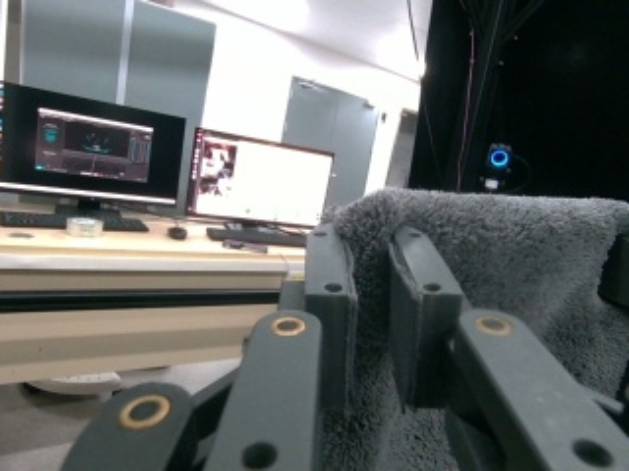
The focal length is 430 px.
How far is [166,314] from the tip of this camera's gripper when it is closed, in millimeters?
1451

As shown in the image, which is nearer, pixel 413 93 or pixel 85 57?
pixel 85 57

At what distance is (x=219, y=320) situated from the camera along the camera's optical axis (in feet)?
5.11

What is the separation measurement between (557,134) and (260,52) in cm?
406.4

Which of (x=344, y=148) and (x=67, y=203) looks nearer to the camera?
(x=67, y=203)

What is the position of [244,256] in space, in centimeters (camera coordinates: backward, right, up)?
(-151.5, -24.7, -7.3)

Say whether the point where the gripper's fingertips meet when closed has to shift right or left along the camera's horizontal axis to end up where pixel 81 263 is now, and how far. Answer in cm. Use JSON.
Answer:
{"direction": "left", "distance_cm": 67.0}

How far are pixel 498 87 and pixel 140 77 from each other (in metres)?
1.42

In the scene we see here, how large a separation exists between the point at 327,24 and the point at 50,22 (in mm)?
3253

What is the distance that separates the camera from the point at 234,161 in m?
1.80

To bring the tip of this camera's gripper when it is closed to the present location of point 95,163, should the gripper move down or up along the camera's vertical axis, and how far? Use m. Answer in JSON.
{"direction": "up", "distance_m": 0.270}

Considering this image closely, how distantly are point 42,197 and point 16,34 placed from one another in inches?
23.92

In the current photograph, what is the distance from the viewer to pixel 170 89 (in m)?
1.85

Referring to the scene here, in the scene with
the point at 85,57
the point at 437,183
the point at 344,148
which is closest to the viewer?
the point at 437,183

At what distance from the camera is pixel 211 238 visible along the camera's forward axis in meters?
1.64

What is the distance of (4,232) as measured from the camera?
1230 mm

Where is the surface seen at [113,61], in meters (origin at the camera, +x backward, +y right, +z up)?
(-1.732, -0.819, 0.707)

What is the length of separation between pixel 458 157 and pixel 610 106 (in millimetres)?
453

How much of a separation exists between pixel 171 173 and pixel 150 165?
3.44 inches

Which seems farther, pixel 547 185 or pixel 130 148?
pixel 130 148

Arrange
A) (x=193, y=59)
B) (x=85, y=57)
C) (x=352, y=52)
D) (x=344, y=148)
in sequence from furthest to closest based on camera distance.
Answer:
(x=344, y=148) → (x=352, y=52) → (x=193, y=59) → (x=85, y=57)

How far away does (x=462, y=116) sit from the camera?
1490 mm

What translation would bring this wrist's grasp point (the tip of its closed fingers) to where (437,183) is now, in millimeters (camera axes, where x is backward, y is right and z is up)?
(-1403, 427, 193)

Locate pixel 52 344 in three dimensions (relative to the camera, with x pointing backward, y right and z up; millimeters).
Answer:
(-1276, -785, -327)

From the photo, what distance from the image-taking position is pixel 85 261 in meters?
1.21

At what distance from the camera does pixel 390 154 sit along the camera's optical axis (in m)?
6.55

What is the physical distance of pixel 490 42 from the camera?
141.7 cm
